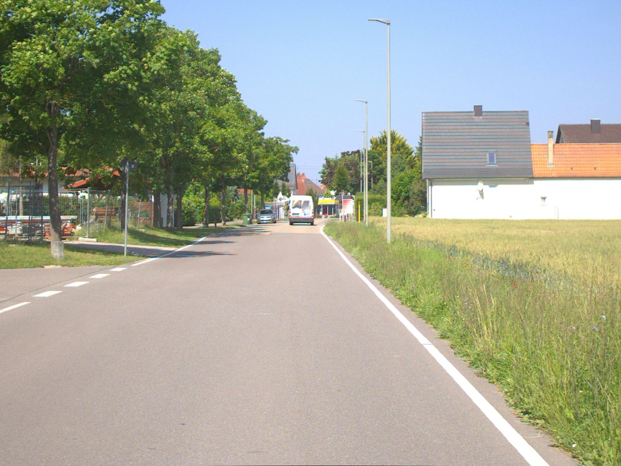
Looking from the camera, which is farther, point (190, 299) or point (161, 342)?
point (190, 299)

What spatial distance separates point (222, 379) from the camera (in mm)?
11689

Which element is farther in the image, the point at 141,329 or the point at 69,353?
the point at 141,329

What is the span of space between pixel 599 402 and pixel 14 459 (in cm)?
383

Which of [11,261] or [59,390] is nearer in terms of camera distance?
[59,390]

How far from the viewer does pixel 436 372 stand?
40.2 ft

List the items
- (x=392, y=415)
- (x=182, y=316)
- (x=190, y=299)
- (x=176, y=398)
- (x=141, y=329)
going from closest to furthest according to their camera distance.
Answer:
(x=392, y=415) < (x=176, y=398) < (x=141, y=329) < (x=182, y=316) < (x=190, y=299)

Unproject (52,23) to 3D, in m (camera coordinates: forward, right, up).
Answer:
(35.56, -6.91, 5.55)

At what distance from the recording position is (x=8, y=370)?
475 inches

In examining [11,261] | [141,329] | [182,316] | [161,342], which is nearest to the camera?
[161,342]

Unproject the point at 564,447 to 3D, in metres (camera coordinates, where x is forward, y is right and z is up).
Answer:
(8.36, 1.60, -1.34)

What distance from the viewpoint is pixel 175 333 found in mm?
15702

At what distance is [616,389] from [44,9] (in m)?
29.6

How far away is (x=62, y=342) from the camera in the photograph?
577 inches

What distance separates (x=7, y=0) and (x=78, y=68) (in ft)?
12.5

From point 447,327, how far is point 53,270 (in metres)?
15.2

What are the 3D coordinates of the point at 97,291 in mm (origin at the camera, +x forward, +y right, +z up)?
(23558, -3768, -1023)

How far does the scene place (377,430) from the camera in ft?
29.7

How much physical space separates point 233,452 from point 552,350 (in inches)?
117

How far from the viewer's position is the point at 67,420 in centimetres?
938

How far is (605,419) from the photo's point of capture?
8163mm

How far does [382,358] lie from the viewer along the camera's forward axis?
13.3 metres

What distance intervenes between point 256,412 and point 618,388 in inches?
113
